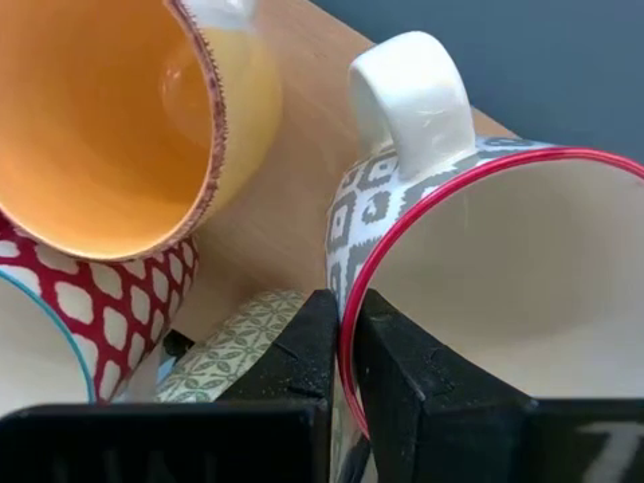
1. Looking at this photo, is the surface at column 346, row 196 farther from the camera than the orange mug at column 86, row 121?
nope
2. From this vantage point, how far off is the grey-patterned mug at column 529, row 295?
I'd say 140 mm.
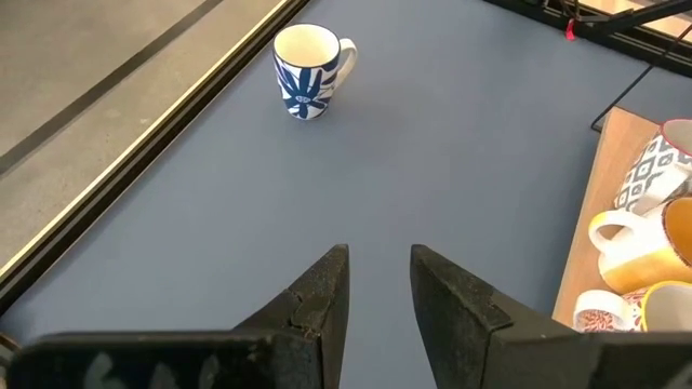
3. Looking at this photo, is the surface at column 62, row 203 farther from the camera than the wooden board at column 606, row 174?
yep
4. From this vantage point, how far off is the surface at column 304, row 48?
I'd say 455 mm.
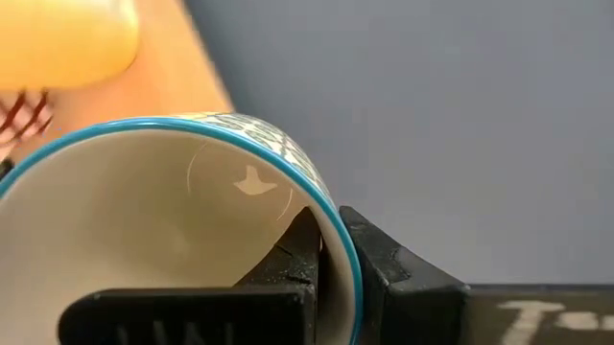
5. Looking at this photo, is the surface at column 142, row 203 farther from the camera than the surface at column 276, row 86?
nope
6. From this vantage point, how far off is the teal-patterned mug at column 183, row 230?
I'd say 141 mm.
